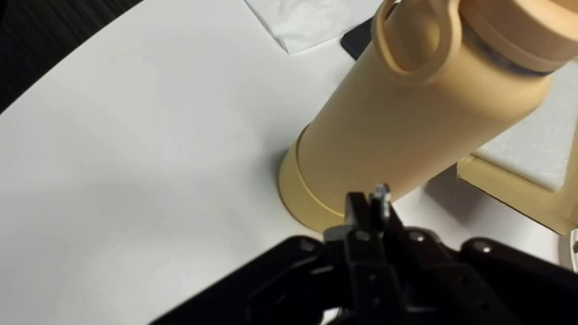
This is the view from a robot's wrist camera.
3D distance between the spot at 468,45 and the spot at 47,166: 11.1 in.
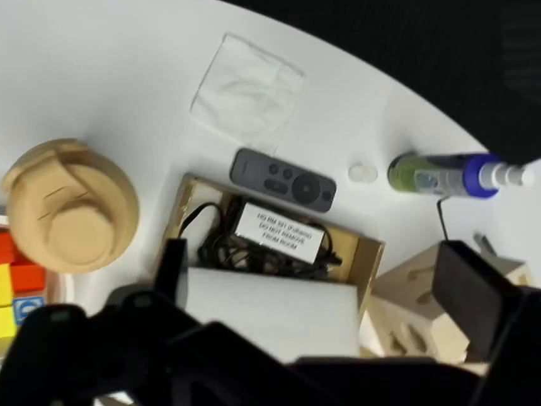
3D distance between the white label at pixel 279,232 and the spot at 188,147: 5.6 in.
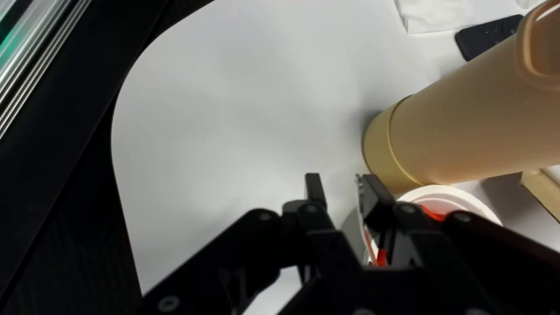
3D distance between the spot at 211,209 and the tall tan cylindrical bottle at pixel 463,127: 8.2 in.
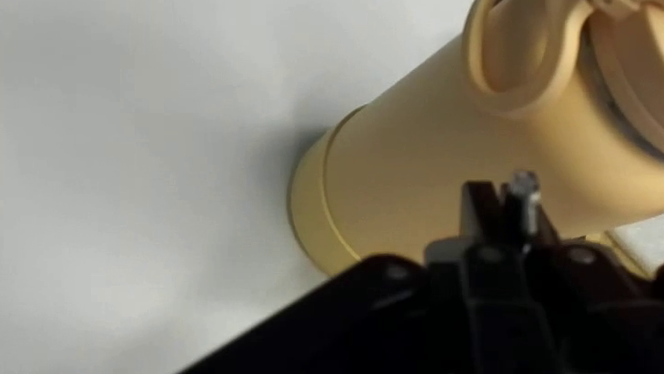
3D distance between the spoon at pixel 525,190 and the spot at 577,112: 1.7 in.
